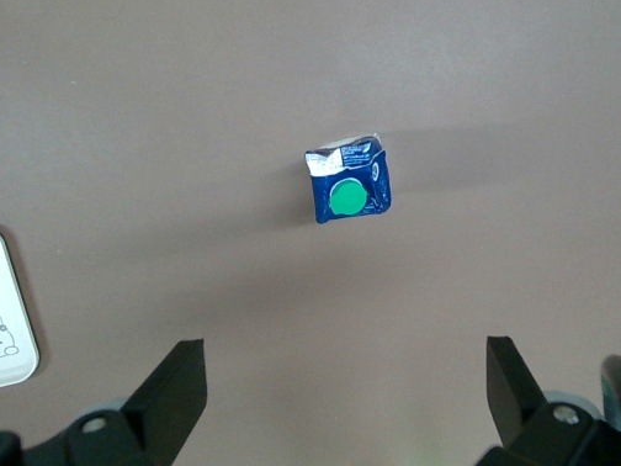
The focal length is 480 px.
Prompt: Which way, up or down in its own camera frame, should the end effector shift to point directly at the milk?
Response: up

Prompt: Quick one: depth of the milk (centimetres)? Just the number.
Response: 43.2

